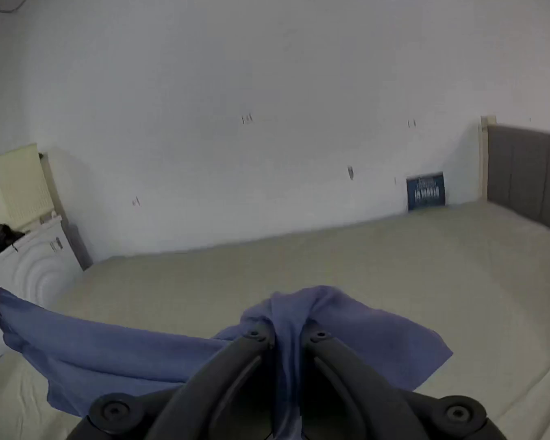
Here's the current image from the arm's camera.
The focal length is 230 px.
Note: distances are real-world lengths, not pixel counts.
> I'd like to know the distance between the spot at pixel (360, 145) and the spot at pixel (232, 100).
50.5 centimeters.
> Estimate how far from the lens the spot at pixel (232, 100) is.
78.0 centimeters.
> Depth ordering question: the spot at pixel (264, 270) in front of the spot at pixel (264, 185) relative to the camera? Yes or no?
Yes.
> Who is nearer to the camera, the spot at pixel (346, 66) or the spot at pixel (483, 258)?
The spot at pixel (483, 258).
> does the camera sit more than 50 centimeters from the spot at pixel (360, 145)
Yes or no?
Yes.
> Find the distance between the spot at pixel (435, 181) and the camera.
77.8 centimeters.
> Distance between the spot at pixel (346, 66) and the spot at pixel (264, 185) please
55.0 centimeters.
